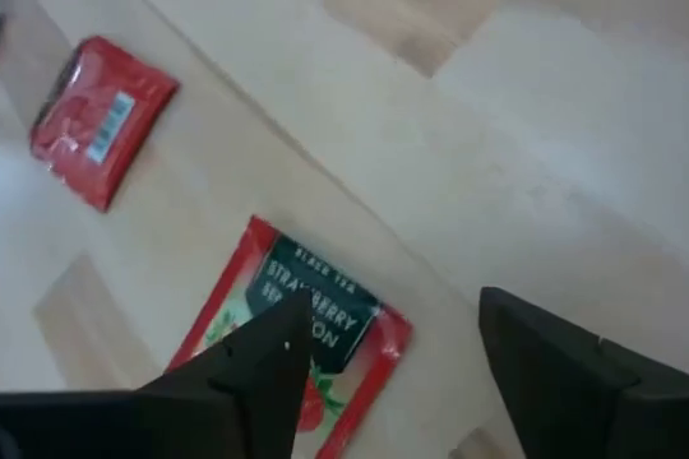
* **estimated depth of the red tea sachet seen at <329, 300>:** 13 cm.
* **the red tea sachet seen at <329, 300> left/right from fingers:** 2 cm to the left.
